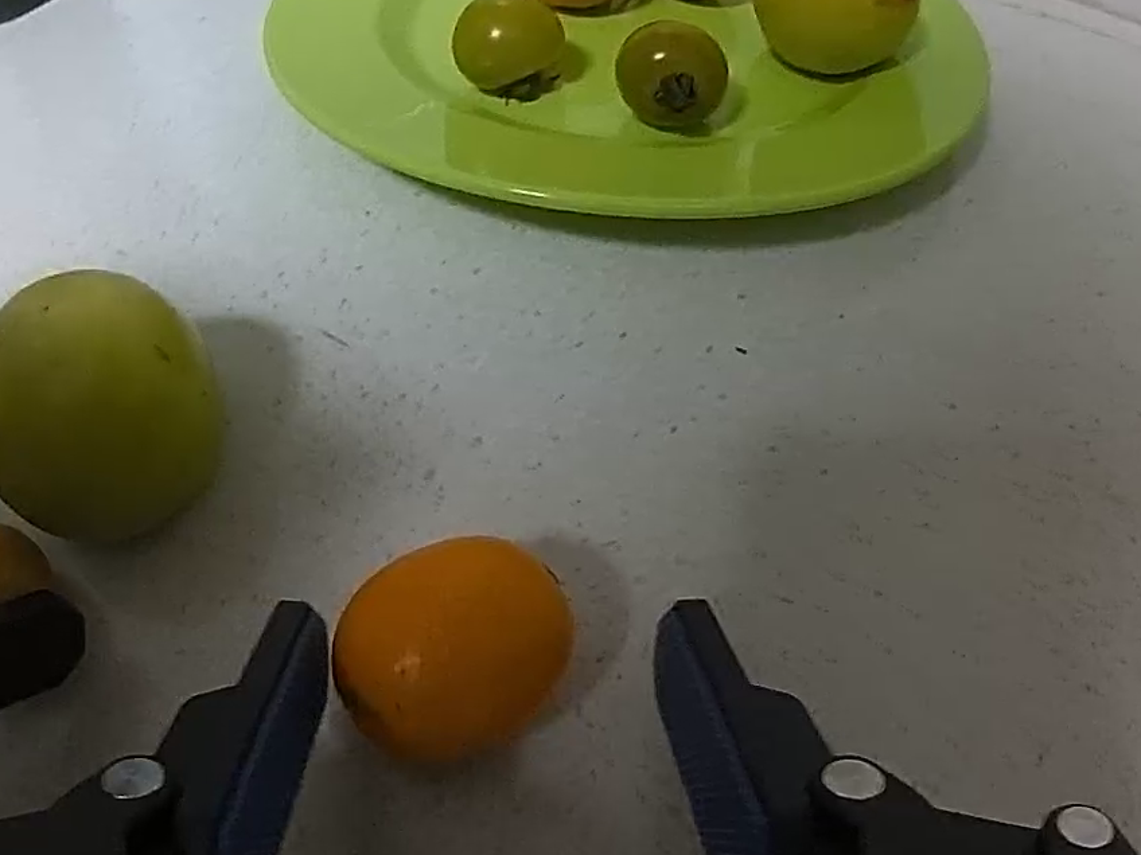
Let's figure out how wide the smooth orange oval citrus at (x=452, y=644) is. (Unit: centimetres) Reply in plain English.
Width-wise, the smooth orange oval citrus at (x=452, y=644) comes in at 3.5 centimetres.
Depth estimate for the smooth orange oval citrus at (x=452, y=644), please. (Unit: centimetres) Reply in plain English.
In this image, the depth of the smooth orange oval citrus at (x=452, y=644) is roughly 10.7 centimetres.
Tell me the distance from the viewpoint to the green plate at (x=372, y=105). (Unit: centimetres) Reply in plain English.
The depth of the green plate at (x=372, y=105) is 20.1 centimetres.
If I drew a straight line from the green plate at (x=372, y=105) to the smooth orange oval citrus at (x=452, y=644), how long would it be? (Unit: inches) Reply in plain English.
The actual distance between the green plate at (x=372, y=105) and the smooth orange oval citrus at (x=452, y=644) is close to 5.7 inches.
